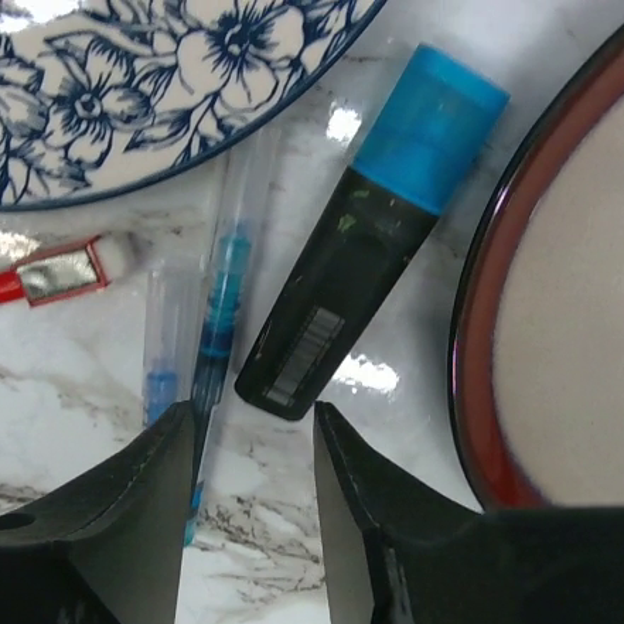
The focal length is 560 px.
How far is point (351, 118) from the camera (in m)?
0.144
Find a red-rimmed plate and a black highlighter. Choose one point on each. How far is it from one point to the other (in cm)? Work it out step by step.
Red-rimmed plate: at (525, 283), depth ≈ 15.1 cm
Black highlighter: at (336, 297), depth ≈ 14.9 cm
Difference across the image ≈ 5.2 cm
Depth difference = 15.1 - 14.9 = 0.2 cm
Distance = √(difference across the image² + depth difference²) = √(5.2² + 0.2²) = 5.2 cm
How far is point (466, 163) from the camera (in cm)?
13.7
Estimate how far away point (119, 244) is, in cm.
15.1
